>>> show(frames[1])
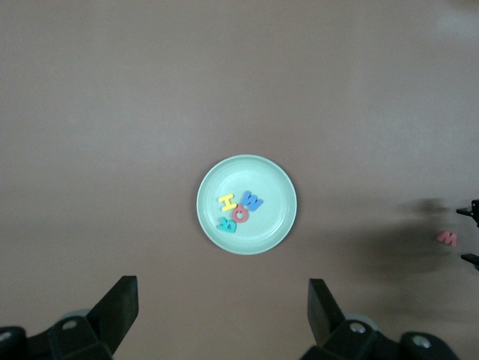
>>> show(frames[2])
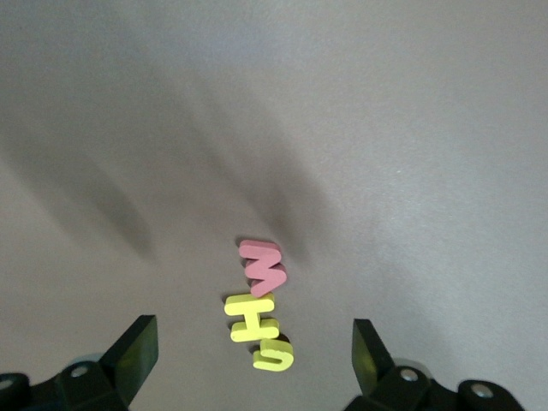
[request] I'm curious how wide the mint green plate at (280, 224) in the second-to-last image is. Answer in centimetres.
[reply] Roughly 20.0cm
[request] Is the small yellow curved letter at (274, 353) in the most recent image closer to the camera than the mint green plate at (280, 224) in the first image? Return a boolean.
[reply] True
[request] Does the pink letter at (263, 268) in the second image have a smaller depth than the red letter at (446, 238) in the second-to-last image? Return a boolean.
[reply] True
